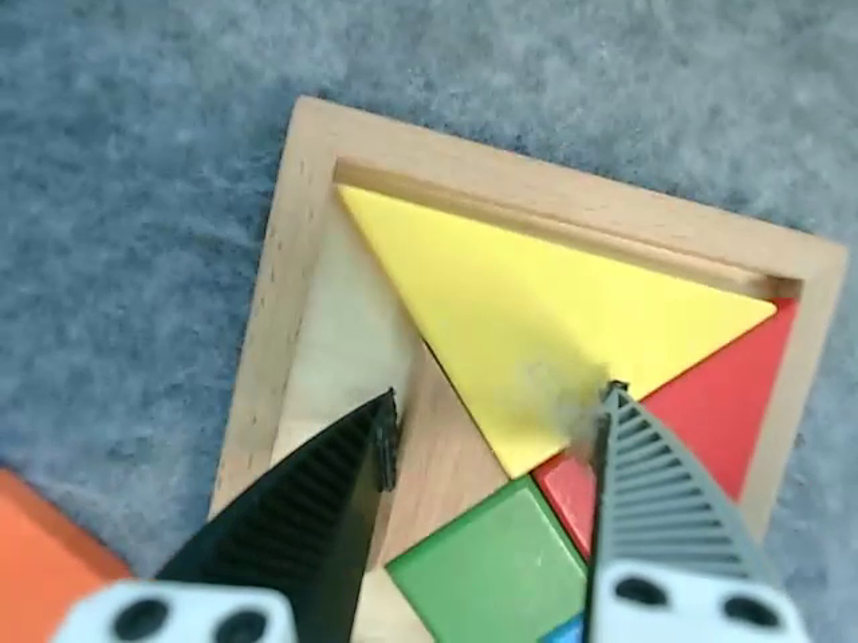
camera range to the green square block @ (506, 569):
129 mm
